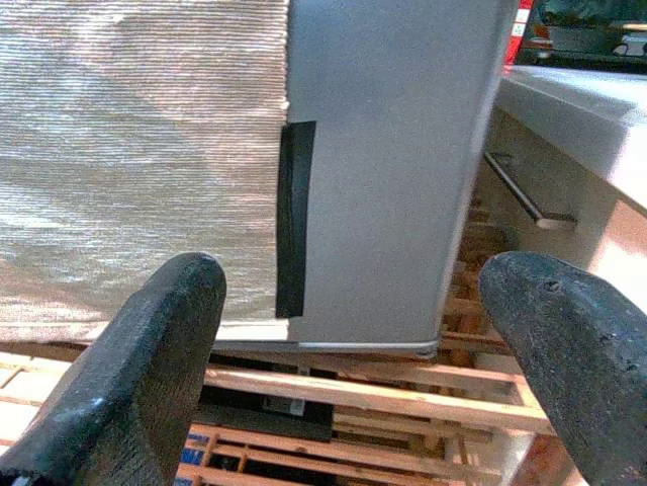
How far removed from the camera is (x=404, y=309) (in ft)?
0.871

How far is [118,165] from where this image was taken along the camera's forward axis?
7.66 inches

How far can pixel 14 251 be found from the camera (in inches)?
8.50

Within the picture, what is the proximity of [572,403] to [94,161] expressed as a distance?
0.673 ft

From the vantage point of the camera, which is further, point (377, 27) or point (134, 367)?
point (377, 27)

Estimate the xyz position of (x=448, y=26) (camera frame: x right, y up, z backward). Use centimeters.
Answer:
(5.6, 9.5, -18.5)

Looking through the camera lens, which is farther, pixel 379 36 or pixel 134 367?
pixel 379 36

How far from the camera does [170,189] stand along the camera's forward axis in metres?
0.202

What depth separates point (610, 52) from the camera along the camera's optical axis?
2.813ft

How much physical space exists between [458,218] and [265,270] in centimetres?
11.4

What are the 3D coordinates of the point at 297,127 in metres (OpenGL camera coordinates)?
(-0.013, 0.053, -0.200)

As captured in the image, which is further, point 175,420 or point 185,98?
point 185,98

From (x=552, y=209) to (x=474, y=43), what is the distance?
0.197m

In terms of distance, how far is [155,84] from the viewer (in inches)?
6.96

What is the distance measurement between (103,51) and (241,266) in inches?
4.70

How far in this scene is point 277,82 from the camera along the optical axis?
7.15 inches

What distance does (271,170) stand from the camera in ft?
0.654

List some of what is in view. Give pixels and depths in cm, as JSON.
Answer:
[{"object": "grey fridge", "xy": [394, 173], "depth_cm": 21.9}]
